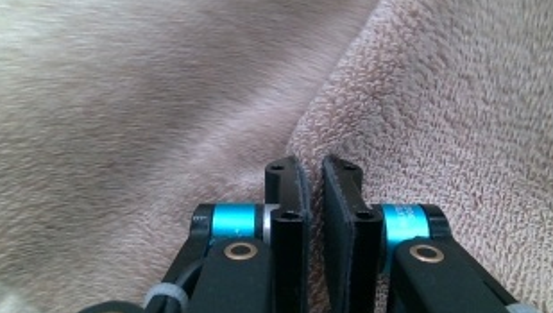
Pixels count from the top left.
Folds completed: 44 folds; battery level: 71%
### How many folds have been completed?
44 folds

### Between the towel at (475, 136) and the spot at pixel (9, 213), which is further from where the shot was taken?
towel at (475, 136)

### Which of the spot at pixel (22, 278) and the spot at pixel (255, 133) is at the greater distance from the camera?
spot at pixel (255, 133)

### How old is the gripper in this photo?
I can't tell the gripper's age from a photo.

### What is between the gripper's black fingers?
A fold of soft fabric

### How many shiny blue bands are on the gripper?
Two

